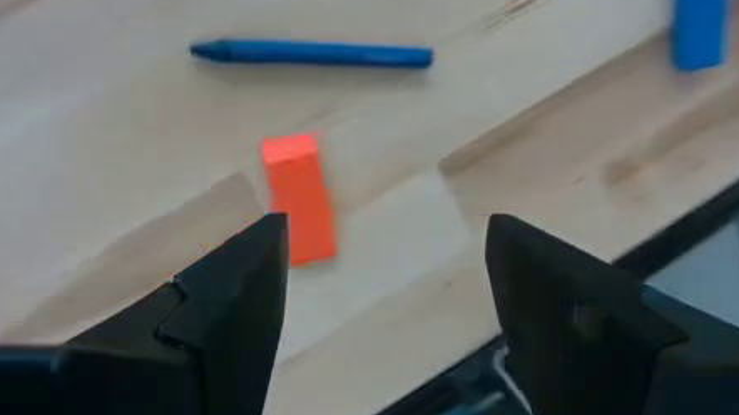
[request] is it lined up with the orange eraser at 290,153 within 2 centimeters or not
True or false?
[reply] false
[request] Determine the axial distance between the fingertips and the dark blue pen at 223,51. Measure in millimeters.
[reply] 93 millimeters.
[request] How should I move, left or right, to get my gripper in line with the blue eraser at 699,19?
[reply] It's right for the blue eraser at 699,19.
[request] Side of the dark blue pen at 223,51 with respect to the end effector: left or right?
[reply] For the dark blue pen at 223,51, it's left.
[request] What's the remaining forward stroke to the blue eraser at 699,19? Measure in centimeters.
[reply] That'd be 14.9 centimeters.
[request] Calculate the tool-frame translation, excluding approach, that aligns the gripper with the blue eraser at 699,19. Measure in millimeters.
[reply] To center the blue eraser at 699,19 on the tool axis, the gripper moves 146 millimeters to the right and 27 millimeters up.
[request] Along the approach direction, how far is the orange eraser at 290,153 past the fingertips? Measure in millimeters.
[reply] Around 96 millimeters to go.
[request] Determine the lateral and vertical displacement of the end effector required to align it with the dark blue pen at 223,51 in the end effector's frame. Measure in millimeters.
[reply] Shift 54 millimeters to the left and 22 millimeters up.
